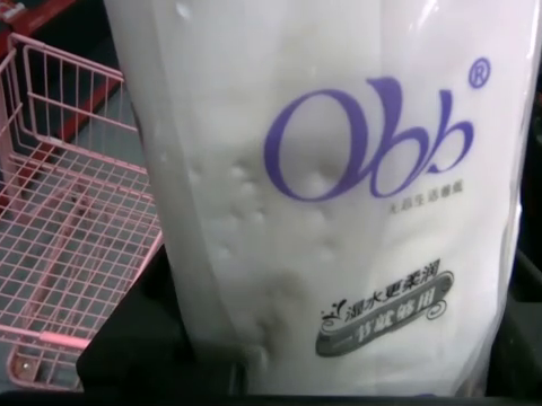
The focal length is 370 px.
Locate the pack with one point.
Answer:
(279, 282)

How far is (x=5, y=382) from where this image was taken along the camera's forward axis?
1009 mm

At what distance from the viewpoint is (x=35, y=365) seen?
986 mm

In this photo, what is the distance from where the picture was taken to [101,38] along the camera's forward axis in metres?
1.54

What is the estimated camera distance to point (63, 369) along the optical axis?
98.6 cm
